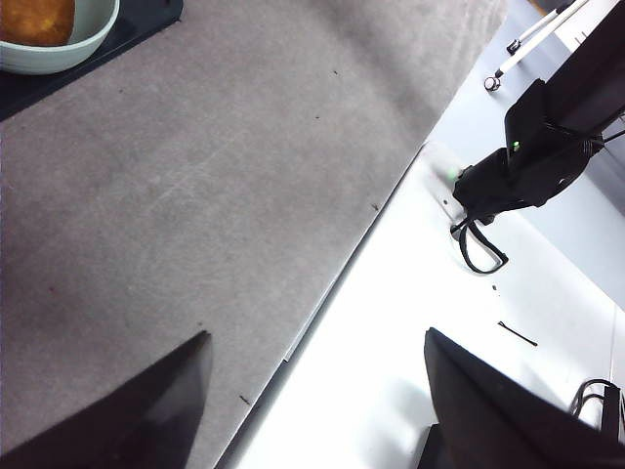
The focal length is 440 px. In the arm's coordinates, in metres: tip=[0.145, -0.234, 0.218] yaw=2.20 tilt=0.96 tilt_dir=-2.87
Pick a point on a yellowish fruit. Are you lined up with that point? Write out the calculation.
Yellowish fruit: at (34, 20)
Where the gripper would land if lowered straight down: (181, 424)
Gap right in the image ~ -0.142 m
Gap up in the image ~ 0.238 m
Image right, in the arm's axes = (cos(yaw), sin(yaw)) = (cos(2.20), sin(2.20)) = (-0.589, 0.808)
Image up, in the arm's axes = (-sin(yaw), cos(yaw)) = (-0.808, -0.589)
Move = gap right * image right + gap up * image up = -0.142 * (-0.589, 0.808) + 0.238 * (-0.808, -0.589) = (-0.109, -0.255) m
New position = tip + move = (0.145, -0.234) + (-0.109, -0.255) = (0.036, -0.489) m
Distance to move = sqrt((-0.109)**2 + (-0.255)**2) = 0.277 m
Lined up (within 0.02 m)? 0.277 >= 0.02, so no
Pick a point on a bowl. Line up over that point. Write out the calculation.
Bowl: at (60, 49)
Where the gripper would land if lowered straight down: (181, 424)
Gap right in the image ~ -0.120 m
Gap up in the image ~ 0.214 m
Image right, in the arm's axes = (cos(yaw), sin(yaw)) = (cos(2.20), sin(2.20)) = (-0.589, 0.808)
Image up, in the arm's axes = (-sin(yaw), cos(yaw)) = (-0.808, -0.589)
Move = gap right * image right + gap up * image up = -0.120 * (-0.589, 0.808) + 0.214 * (-0.808, -0.589) = (-0.102, -0.223) m
New position = tip + move = (0.145, -0.234) + (-0.102, -0.223) = (0.043, -0.457) m
Distance to move = sqrt((-0.102)**2 + (-0.223)**2) = 0.245 m
Already lined up (within 0.02 m)? 0.245 >= 0.02, so no
